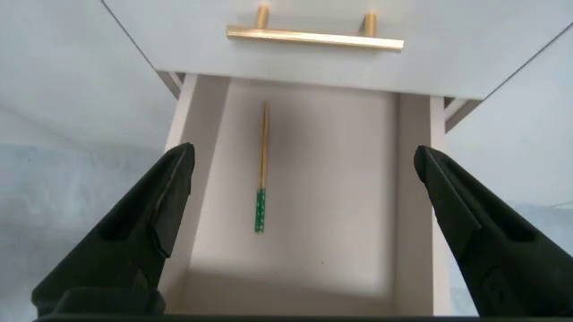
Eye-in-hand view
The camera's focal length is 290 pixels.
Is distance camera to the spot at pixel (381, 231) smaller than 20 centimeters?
no
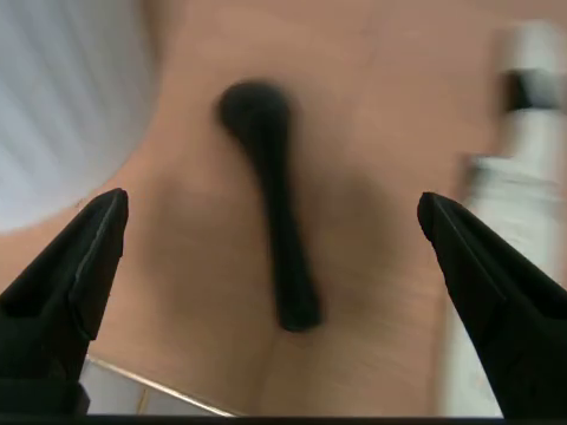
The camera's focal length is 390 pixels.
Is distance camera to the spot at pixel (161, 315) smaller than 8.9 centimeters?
no
